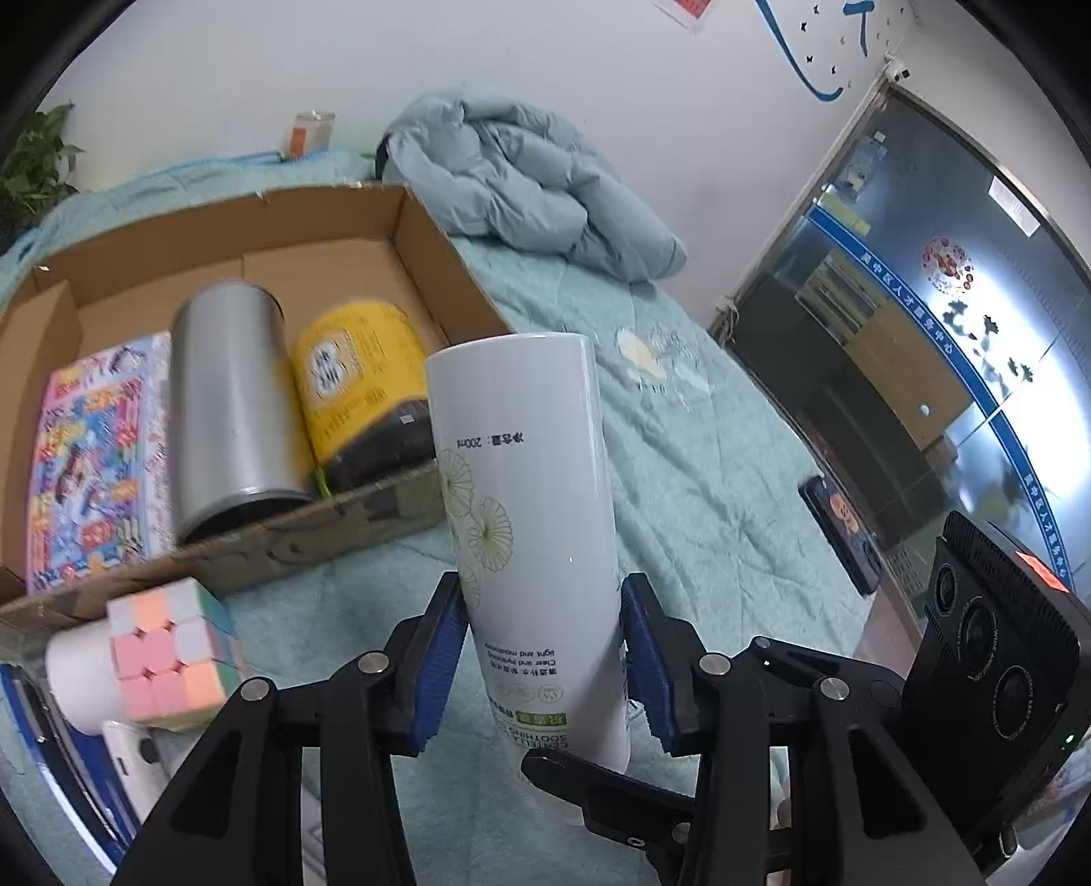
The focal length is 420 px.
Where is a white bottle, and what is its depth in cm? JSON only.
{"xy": [517, 414], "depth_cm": 9.1}
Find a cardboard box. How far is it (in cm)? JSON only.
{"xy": [320, 247], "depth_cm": 34.6}
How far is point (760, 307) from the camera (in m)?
2.111
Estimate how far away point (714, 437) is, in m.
0.428
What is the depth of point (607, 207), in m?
0.479
